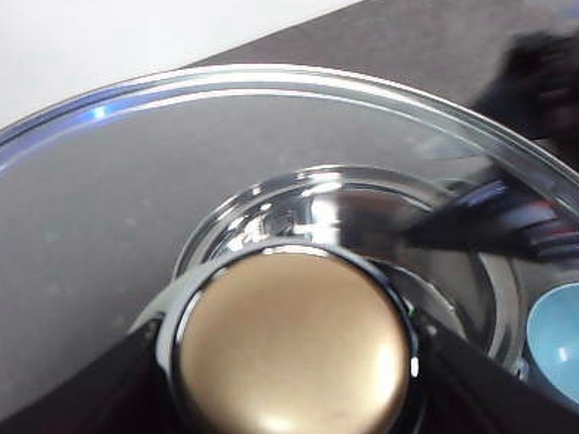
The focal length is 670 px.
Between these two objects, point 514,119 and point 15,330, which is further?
point 514,119

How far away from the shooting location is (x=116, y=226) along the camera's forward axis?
0.613 ft

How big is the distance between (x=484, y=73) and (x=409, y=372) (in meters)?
0.804

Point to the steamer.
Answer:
(309,202)

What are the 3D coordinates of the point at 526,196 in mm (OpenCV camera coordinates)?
(70, -6, 199)

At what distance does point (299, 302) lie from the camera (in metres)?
0.109

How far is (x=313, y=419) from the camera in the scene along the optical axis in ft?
0.326

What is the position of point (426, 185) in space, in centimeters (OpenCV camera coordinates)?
(4.1, -1.0, 20.2)

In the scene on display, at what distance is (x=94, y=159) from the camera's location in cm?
18.6

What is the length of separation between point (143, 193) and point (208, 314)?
8.8 centimetres

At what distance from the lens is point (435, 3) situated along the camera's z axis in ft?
3.205

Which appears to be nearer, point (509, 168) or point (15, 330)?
point (15, 330)

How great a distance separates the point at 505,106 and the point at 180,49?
630 millimetres

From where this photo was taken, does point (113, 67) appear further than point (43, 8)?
Yes

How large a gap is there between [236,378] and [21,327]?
0.317ft

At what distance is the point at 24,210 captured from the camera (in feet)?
0.594

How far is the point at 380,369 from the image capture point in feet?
0.340

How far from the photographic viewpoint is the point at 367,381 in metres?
0.102
